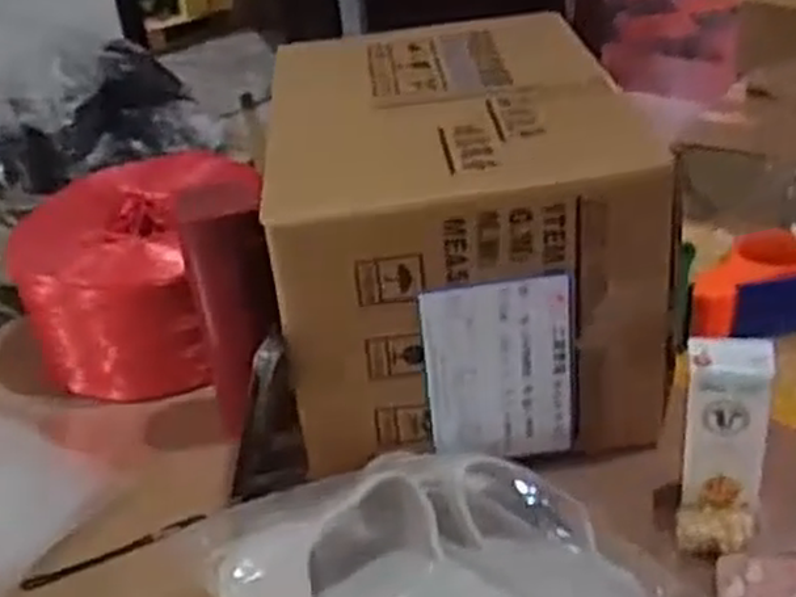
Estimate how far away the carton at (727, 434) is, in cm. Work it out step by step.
Opposite edges: (732, 338), (723, 505)
Actual size ≈ 11.6 cm
Apparent size = √((732 - 723)² + (505 - 338)²) = 167 px
Focal length ≈ 990 px
Distance = focal length × actual size / apparent size = 990 × 11.6 / 167 = 68.8 cm
